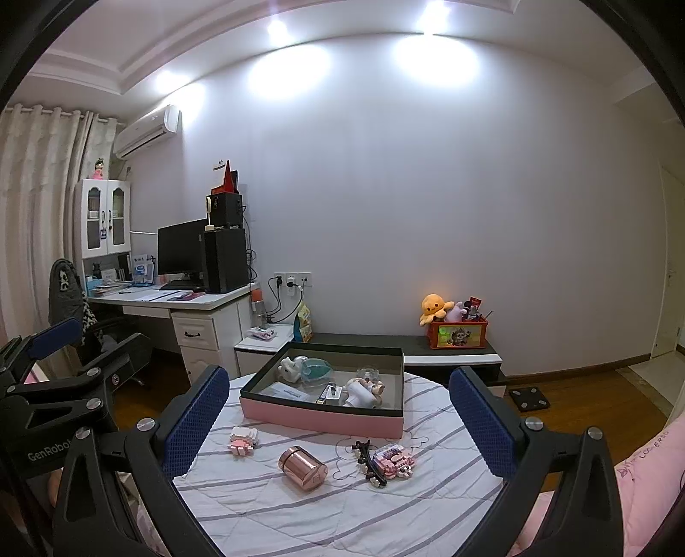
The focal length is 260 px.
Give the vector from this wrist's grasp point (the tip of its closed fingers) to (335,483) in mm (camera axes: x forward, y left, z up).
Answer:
(150, 4, -209)

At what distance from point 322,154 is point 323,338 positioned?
3.670 feet

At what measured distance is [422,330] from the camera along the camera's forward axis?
154.3 centimetres

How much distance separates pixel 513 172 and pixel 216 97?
218.5 centimetres

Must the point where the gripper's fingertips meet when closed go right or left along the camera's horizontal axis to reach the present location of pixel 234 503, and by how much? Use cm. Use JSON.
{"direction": "left", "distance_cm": 12.8}

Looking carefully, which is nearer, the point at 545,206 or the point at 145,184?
the point at 545,206

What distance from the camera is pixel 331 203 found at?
4.907 feet

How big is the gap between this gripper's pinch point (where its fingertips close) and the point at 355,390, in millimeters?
320

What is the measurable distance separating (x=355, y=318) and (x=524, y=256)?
1.15 metres

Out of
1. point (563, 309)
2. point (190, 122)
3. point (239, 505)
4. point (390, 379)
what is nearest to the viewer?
point (239, 505)

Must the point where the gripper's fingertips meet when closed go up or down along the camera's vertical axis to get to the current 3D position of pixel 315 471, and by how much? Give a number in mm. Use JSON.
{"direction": "down", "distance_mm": 181}

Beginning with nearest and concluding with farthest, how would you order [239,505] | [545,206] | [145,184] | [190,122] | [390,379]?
[239,505] → [390,379] → [545,206] → [190,122] → [145,184]

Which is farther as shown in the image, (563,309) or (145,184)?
(145,184)

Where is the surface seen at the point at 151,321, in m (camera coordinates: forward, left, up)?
(2.029, 1.750, -0.259)

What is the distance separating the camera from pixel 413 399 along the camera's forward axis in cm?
45.6

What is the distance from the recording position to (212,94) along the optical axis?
1.48m

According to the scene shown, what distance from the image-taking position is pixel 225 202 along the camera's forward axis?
1338 millimetres

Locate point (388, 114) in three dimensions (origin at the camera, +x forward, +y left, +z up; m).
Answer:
(1.317, -0.309, 1.094)

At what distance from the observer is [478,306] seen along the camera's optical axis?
1419 mm

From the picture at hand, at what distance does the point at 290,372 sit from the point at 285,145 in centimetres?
147.4

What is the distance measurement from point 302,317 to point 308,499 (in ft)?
4.16

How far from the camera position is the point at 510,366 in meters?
1.48

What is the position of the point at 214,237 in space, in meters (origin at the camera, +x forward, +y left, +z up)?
(1.319, 0.674, 0.310)

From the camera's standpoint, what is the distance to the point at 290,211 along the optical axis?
154.9 cm

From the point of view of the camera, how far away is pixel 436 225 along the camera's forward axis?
4.623 ft

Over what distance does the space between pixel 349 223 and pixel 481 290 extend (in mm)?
889

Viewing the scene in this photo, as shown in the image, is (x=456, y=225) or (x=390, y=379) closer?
(x=390, y=379)
